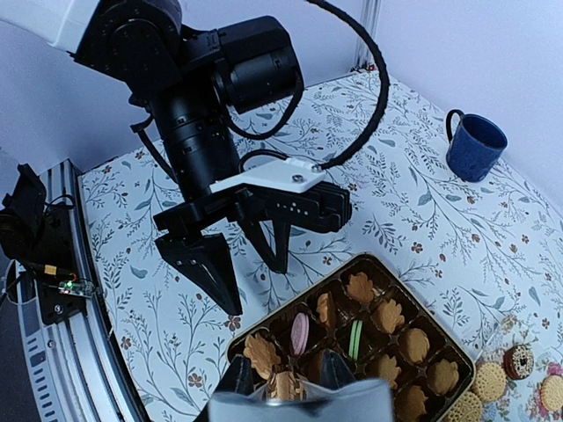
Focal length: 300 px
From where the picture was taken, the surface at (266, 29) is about 18.6 centimeters away.
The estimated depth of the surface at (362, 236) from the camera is 37.7 centimeters.
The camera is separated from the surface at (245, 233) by 29.1 centimeters.
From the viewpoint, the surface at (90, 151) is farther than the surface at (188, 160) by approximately 27.9 centimeters.
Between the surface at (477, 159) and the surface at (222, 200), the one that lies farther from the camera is the surface at (477, 159).
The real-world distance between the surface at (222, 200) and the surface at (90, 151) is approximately 44.8 centimeters.
